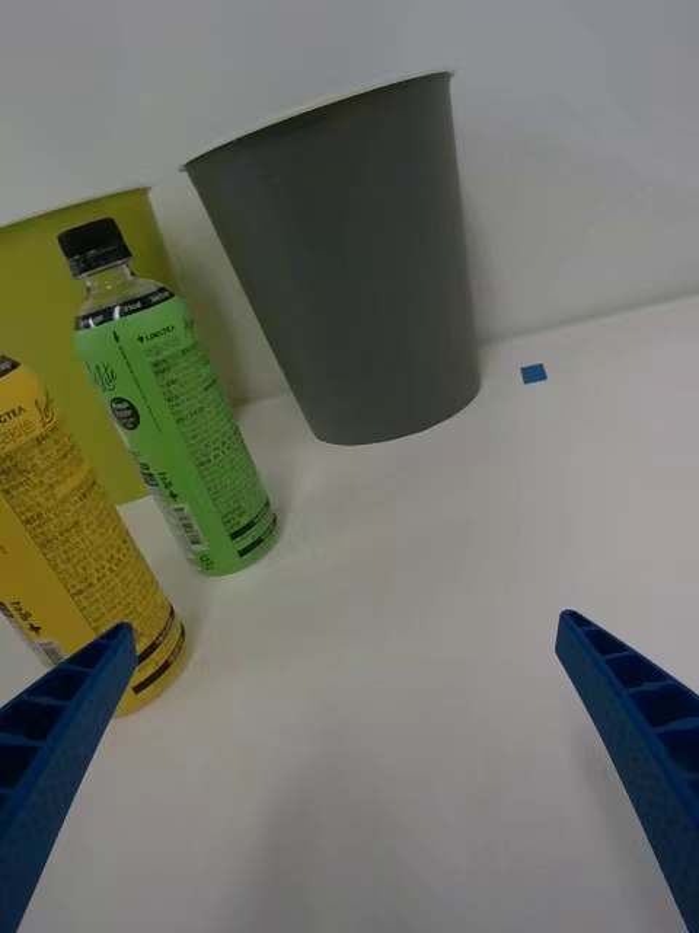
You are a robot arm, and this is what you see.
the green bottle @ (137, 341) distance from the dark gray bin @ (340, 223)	159 millimeters.
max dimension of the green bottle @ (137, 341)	205 millimeters.
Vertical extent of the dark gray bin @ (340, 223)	223 millimeters.
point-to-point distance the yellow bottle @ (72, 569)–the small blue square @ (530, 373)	385 millimeters.
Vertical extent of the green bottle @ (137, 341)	201 millimeters.
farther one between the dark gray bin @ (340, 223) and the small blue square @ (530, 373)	The small blue square.
